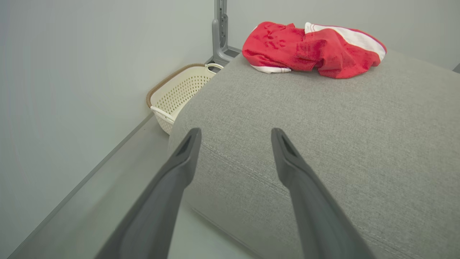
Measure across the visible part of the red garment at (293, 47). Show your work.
Physical size: about 26.8 cm
Opposite edges: (244, 44), (384, 55)
Size in the image = sqrt((384 - 244)^2 + (55 - 44)^2) = 140 px
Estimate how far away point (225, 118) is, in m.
0.258
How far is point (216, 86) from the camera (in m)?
0.310
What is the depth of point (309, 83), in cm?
29.5
